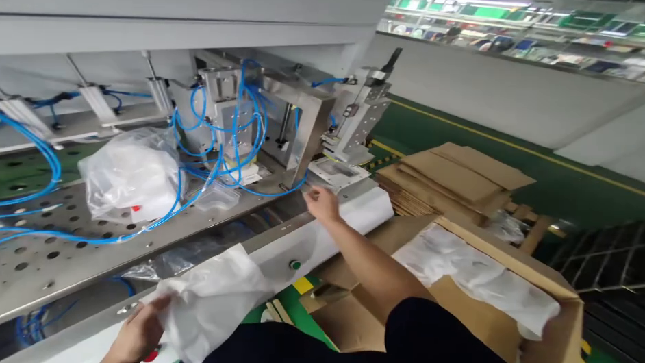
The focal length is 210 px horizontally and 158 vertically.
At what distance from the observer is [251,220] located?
3.134 ft

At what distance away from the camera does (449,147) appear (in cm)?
249.6

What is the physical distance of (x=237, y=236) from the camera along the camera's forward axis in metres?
0.864

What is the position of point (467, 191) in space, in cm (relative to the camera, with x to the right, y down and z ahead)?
(110.2, 10.7, 202.9)

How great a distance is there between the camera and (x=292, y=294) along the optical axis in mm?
1427

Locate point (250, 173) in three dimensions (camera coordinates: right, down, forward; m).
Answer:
(-0.220, -0.031, 0.630)

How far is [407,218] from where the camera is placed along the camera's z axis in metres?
0.891

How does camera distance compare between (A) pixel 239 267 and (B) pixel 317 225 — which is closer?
(A) pixel 239 267

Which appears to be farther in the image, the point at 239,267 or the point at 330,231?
the point at 330,231

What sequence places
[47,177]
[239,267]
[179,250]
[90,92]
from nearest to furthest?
[239,267] → [90,92] → [47,177] → [179,250]

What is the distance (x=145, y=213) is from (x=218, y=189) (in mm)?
202

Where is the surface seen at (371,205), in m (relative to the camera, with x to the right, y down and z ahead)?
(0.153, 0.103, 0.765)

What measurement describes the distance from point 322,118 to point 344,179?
308mm

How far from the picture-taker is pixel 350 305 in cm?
50.8

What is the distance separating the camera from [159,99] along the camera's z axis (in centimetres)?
51.6

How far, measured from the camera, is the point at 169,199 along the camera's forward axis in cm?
47.3

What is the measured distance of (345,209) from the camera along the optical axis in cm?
73.3

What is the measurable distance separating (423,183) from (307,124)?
70.48 inches

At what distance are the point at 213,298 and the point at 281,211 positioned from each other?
0.759 meters

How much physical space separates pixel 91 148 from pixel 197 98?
18.18 inches

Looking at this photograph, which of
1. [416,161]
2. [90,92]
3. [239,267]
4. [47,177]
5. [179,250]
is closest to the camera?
[239,267]

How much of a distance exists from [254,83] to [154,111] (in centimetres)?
34.3
